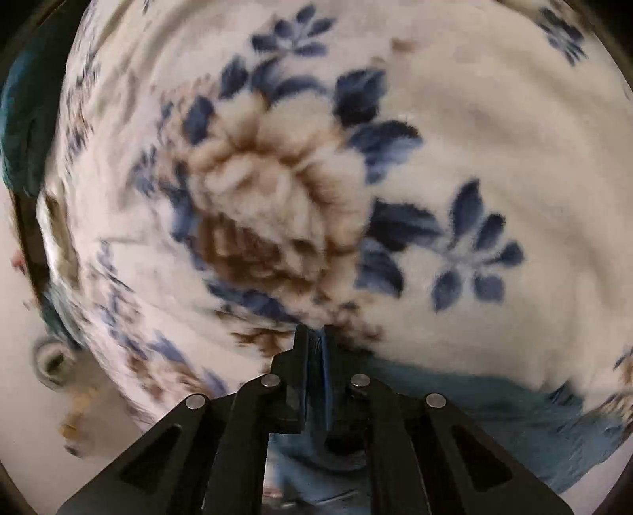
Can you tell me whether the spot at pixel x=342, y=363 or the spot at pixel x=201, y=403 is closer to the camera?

Looks like the spot at pixel x=201, y=403.

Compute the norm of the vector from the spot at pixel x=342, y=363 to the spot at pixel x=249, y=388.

I get 3.5 cm.

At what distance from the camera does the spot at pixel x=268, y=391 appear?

About 6.9 cm from the camera.

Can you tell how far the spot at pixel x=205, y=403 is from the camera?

Looks like 6.3 cm.

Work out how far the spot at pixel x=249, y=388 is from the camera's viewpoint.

About 6.9 cm from the camera.

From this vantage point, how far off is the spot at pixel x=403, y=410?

That's 6.2 cm.

